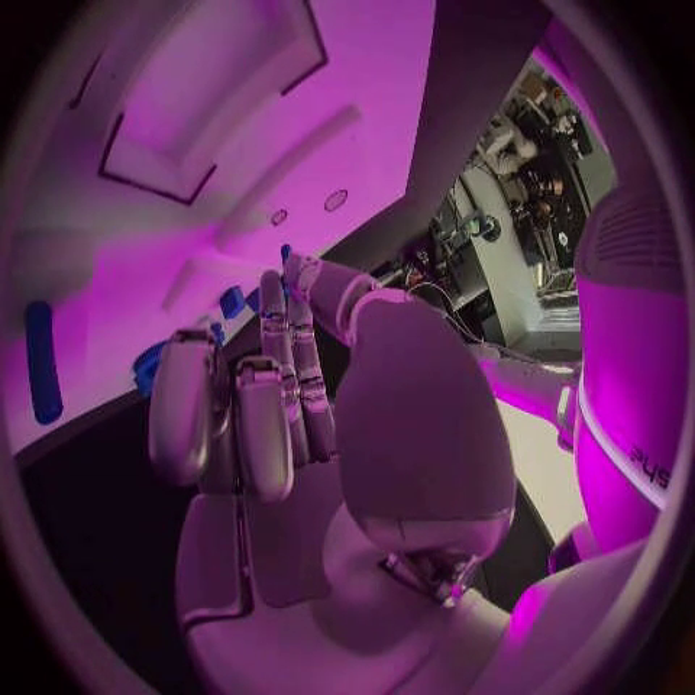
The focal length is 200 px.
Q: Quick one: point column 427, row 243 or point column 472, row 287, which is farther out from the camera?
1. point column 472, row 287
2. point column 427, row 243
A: 1. point column 472, row 287
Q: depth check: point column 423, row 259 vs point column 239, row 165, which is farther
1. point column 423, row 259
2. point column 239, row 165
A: 1. point column 423, row 259
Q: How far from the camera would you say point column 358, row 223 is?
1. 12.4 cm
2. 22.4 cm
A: 2. 22.4 cm
